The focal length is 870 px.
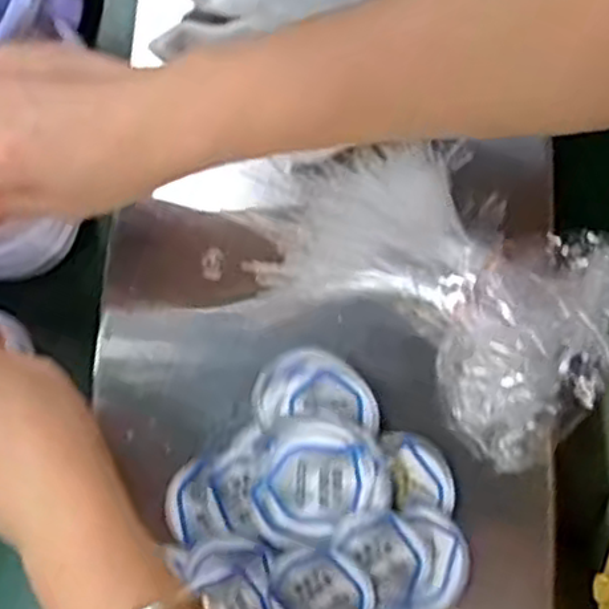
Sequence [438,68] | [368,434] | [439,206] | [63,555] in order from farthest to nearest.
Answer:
[439,206], [368,434], [438,68], [63,555]

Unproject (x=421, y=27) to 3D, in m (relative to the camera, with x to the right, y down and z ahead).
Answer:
(0.046, -0.109, 0.352)

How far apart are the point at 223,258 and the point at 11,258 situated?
0.371 ft

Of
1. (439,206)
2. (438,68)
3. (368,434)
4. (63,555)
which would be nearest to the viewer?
(63,555)

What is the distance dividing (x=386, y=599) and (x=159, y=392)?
0.511ft

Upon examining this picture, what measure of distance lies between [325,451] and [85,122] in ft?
0.589

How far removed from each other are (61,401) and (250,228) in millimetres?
159

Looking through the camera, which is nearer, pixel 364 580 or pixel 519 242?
pixel 364 580

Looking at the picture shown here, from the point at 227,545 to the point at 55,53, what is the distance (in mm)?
241

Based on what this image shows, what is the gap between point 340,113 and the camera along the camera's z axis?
37.1cm

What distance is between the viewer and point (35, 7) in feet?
1.412

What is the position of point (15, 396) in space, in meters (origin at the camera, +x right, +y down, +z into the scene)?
(-0.115, 0.036, 0.343)

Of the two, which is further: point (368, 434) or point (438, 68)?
point (368, 434)

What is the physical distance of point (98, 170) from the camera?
0.377 meters

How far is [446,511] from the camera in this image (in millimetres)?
414

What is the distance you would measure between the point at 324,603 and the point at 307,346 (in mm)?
129

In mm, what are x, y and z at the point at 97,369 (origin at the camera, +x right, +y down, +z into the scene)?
(-110, 34, 458)

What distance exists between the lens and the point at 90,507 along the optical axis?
326 mm

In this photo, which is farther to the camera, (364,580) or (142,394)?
(142,394)

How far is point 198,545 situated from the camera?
416 mm

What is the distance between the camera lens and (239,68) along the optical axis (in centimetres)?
36.2

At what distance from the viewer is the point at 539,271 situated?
17.39 inches

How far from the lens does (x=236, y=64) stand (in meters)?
0.362
